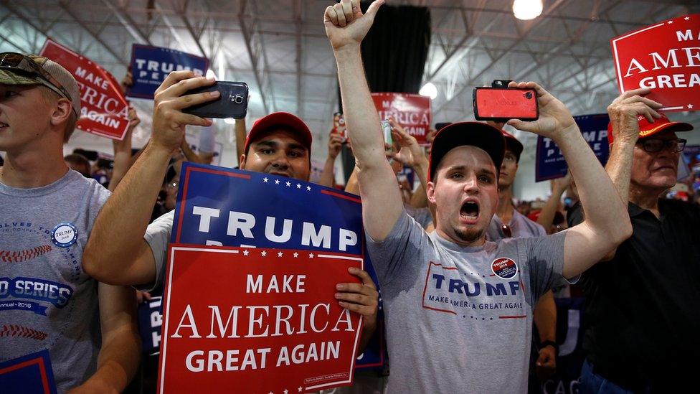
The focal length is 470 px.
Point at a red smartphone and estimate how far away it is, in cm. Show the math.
Position in the image: (505, 104)
Edges: (474, 102), (538, 108)
Apparent span = √((538 - 474)² + (108 - 102)²) = 64 px
Physical span ≈ 14.2 cm
Distance from the camera = focal length × physical span / apparent span = 470 × 14.2 / 64 = 104.3 cm
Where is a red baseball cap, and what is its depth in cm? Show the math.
Position in the image: (653, 127)
Edges: (607, 131), (692, 125)
Apparent span = √((692 - 607)² + (131 - 125)²) = 85 px
Physical span ≈ 23.6 cm
Distance from the camera = focal length × physical span / apparent span = 470 × 23.6 / 85 = 130.5 cm
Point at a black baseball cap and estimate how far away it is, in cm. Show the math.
Position in the image: (467, 138)
Edges: (430, 148), (503, 137)
Apparent span = √((503 - 430)² + (148 - 137)²) = 74 px
Physical span ≈ 18.1 cm
Distance from the camera = focal length × physical span / apparent span = 470 × 18.1 / 74 = 115.0 cm
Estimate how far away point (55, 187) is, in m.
0.927
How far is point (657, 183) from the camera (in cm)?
125.6
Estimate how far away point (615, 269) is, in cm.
123.1
